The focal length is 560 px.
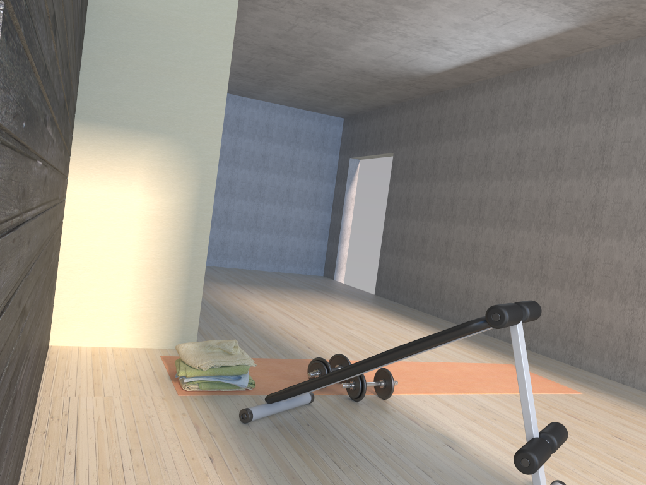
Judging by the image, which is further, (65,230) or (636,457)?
(65,230)

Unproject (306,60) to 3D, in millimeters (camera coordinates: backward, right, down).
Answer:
(-6477, -194, -2100)

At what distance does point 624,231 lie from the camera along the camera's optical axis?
14.7 feet

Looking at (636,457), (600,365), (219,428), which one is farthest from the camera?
(600,365)

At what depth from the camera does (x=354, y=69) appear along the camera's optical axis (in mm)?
6582

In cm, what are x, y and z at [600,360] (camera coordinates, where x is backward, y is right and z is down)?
(-456, 227, 96)

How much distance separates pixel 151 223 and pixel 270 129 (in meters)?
5.94

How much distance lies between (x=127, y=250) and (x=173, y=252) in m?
0.29

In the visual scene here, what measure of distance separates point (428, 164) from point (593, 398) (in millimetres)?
3981

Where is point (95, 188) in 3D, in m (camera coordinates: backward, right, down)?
(-3.39, -1.38, -0.33)

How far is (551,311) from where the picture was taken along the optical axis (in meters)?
5.08

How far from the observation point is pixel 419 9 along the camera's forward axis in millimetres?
4554

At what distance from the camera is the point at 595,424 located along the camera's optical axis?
10.6 feet

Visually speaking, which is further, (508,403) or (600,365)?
(600,365)

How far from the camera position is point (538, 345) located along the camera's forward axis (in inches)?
204

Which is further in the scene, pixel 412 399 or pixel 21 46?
pixel 412 399

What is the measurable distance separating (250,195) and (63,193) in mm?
6359

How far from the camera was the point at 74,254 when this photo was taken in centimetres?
338

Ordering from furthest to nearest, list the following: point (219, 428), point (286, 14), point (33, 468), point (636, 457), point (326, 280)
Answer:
point (326, 280) > point (286, 14) > point (636, 457) > point (219, 428) > point (33, 468)

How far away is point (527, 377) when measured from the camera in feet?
6.72

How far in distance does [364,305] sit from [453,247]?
4.23 feet

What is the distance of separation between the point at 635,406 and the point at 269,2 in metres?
4.21

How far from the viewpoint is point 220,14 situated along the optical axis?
3.59 metres
